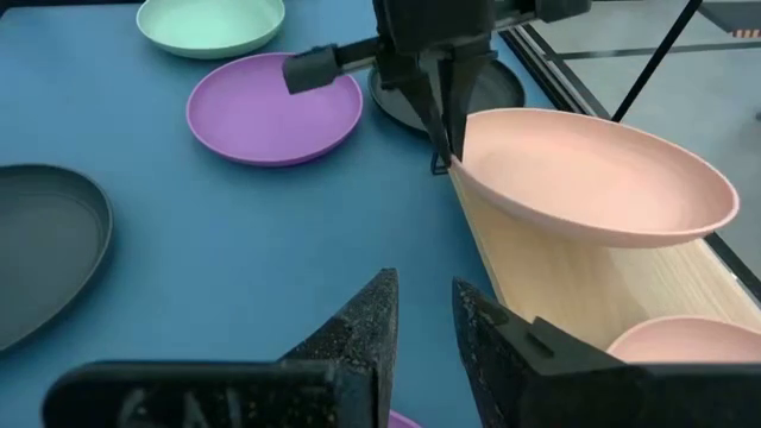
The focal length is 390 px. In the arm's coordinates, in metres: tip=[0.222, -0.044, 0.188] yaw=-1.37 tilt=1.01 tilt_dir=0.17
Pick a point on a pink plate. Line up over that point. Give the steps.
Pink plate: pixel (591, 175)
Where the gripper would land: (382, 415)
Offset right in the image ≈ 0.181 m
Offset up in the image ≈ 0.185 m
Image right, in the arm's axes = (cos(yaw), sin(yaw)) = (cos(-1.37), sin(-1.37)) = (0.199, -0.980)
Image up, in the arm's axes = (-sin(yaw), cos(yaw)) = (0.980, 0.199)
Move = offset right × image right + offset up × image up = 0.181 × (0.199, -0.980) + 0.185 × (0.980, 0.199) = (0.217, -0.141) m
New position = tip + move = (0.222, -0.044) + (0.217, -0.141) = (0.439, -0.185) m
Length of the move = √(0.217² + (-0.141)²) = 0.259 m
Already lined up (within 0.02 m)? 0.259 ≥ 0.02, so no
